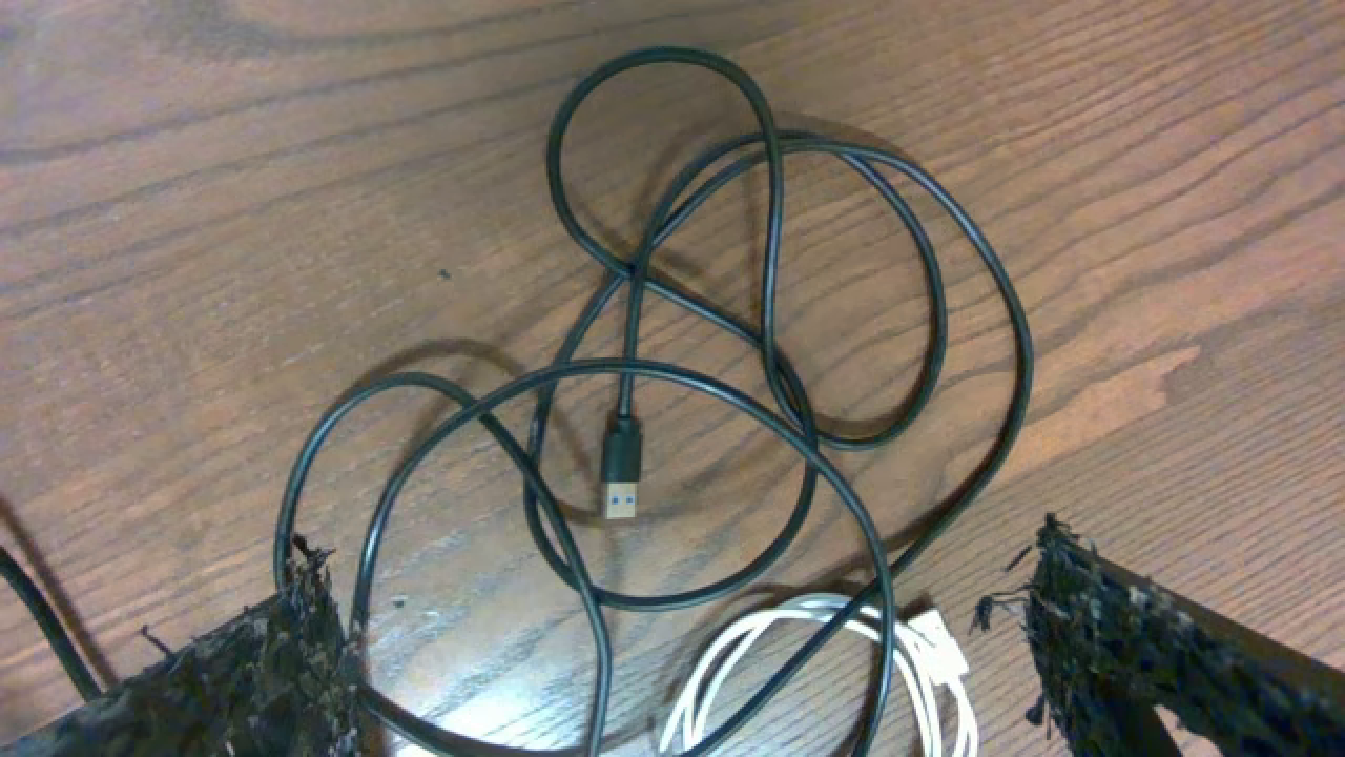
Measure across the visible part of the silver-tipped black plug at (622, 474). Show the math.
Physical size ≈ 3.7 cm
Opposite edges: (622, 415), (622, 518)
Size in pixels = 518 − 415 = 103 px
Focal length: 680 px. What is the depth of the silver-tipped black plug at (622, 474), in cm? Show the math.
Distance = focal length × physical size ÷ size in pixels = 680 × 3.7 ÷ 103 = 24.4 cm
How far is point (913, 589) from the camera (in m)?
0.26
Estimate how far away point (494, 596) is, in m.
0.24
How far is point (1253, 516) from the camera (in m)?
0.27
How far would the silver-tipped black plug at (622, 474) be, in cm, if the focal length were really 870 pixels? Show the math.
Distance = focal length × physical size ÷ size in pixels = 870 × 3.7 ÷ 103 = 31.3 cm
